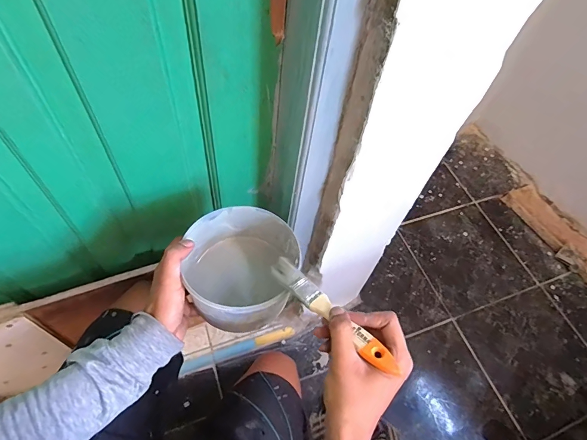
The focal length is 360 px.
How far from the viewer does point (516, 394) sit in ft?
2.790

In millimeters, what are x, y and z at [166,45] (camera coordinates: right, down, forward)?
(-124, -170, 351)

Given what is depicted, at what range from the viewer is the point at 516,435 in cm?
79.7

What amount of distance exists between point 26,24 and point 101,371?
0.316m

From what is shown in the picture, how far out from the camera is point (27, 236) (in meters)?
0.474

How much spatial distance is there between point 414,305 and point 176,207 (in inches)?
27.06

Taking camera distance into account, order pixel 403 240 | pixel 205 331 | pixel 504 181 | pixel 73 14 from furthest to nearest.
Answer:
pixel 504 181 → pixel 403 240 → pixel 205 331 → pixel 73 14

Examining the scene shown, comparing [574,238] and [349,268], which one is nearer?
[349,268]

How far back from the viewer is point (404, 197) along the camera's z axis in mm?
578

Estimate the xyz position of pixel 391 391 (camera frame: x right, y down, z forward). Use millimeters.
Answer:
(88, 155, 325)

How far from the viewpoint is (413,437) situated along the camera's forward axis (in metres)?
0.784

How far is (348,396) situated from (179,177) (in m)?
0.351

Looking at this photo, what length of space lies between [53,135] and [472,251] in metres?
1.054

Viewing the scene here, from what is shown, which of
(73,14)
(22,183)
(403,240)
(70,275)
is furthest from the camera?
(403,240)

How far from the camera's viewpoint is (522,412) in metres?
0.831

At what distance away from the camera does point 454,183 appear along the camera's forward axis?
1214mm

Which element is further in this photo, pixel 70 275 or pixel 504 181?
pixel 504 181

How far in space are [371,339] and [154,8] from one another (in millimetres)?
360

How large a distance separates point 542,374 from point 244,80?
98.4 cm

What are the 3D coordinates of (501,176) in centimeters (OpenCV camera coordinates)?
(72.0, -15.0, 124.7)

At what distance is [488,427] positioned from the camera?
80.7 centimetres

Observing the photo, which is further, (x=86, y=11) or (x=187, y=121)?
(x=187, y=121)

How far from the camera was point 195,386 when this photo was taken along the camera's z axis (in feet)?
2.599
